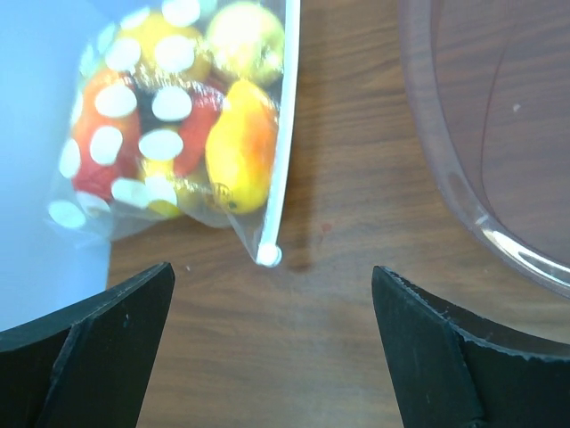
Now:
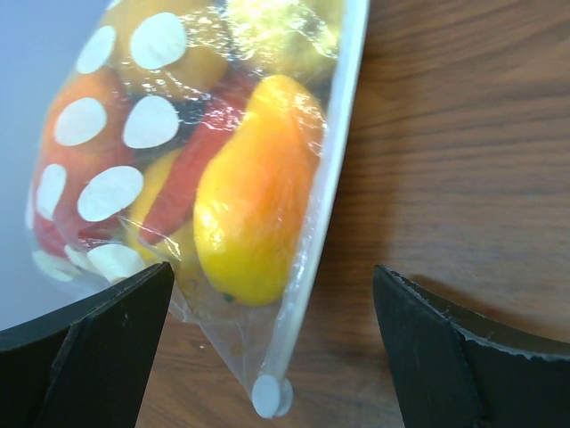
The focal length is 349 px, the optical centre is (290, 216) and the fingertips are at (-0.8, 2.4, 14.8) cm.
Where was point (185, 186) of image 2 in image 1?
[197, 144]
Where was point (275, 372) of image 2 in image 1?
[271, 240]
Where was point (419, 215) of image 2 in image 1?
[330, 158]
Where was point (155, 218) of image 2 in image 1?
[181, 162]
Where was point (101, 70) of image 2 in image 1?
[131, 69]
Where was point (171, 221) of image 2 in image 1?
[191, 163]
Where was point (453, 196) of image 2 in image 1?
[347, 146]
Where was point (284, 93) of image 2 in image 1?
[254, 91]
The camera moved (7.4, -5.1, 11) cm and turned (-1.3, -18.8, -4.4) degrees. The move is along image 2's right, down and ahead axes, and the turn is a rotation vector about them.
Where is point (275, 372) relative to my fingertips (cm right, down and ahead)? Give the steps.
Same point in image 1: (271, 240)
Lens distortion: small
Without the rotation = (271, 240) rotated by (1.3, 18.8, 4.4) degrees = (386, 236)
Parallax in y = 236 − 372 = -136 px
Pixels from centre = 236 − 216 = 20 px
Depth = (focal length × move down − pixels from centre × move ahead) ÷ parallax = (349 × (-5.1) − 20 × 11) ÷ (-136) = (-1779.9 − 220) ÷ (-136) = -1999.9 ÷ (-136) = 14.7 cm
Right of the camera = (x − centre x) × depth ÷ focal length = (275 − 290) × 14.7 ÷ 349 = -0.6 cm
Down from the camera = (y − centre y) × depth ÷ focal length = (372 − 216) × 14.7 ÷ 349 = 6.6 cm
Offset = (right, down, depth) − fingertips = (-0.6, 6.6, 14.7) − (-0.8, 2.4, 14.8) = (0.2, 4.2, -0.1) cm
Between the fingers? no
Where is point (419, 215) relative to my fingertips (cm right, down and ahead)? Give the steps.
Same point in image 1: (330, 158)
Lens distortion: small
Without the rotation = (330, 158) rotated by (1.3, 18.8, 4.4) degrees = (461, 152)
Parallax in y = 152 − 215 = -63 px
Pixels from centre = 152 − 216 = -64 px
Depth = (focal length × move down − pixels from centre × move ahead) ÷ parallax = (349 × (-5.1) − (-64) × 11) ÷ (-63) = (-1779.9 − (-704)) ÷ (-63) = -1075.9 ÷ (-63) = 17.1 cm
Right of the camera = (x − centre x) × depth ÷ focal length = (419 − 290) × 17.1 ÷ 349 = 6.3 cm
Down from the camera = (y − centre y) × depth ÷ focal length = (215 − 216) × 17.1 ÷ 349 = 0.0 cm
Offset = (right, down, depth) − fingertips = (6.3, 0.0, 17.1) − (-0.8, 2.4, 14.8) = (7.1, -2.4, 2.3) cm
Between the fingers? no
